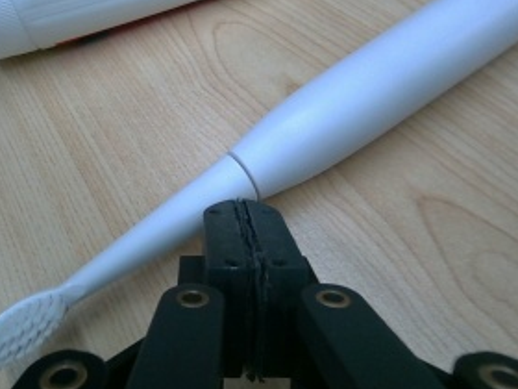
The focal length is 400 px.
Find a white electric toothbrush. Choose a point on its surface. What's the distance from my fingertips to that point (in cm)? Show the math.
Where the fingertips would meet: pixel (234, 230), depth ≈ 11.2 cm
White electric toothbrush: pixel (430, 50), depth ≈ 11.2 cm
Forward = object depth − fingertip depth = 11.2 − 11.2 = 0.0 cm
Right of the fingertips ≈ 5.5 cm
Down from the fingertips ≈ -5.0 cm
Total distance = √(forward² + right² + down²) = √(0.0² + 5.5² + (-5.0)²) = 7.4 cm
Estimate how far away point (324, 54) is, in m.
0.142
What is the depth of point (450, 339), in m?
0.097
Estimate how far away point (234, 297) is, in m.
0.076
